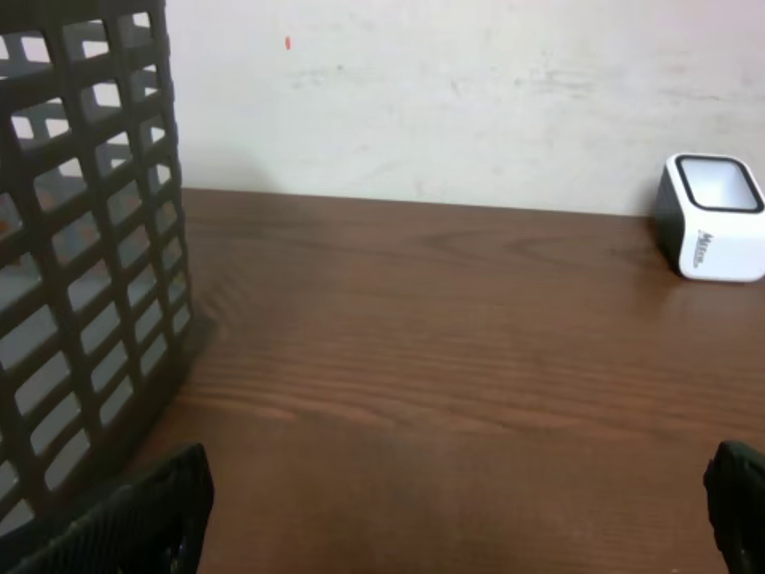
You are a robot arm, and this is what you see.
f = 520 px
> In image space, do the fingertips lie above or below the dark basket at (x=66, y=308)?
Below.
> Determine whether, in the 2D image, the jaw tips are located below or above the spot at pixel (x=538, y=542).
Above.
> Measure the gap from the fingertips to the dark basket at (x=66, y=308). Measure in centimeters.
20.1 centimeters.
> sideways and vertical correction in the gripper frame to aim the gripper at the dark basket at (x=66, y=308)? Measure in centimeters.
16.2 centimeters to the left, 2.9 centimeters down.
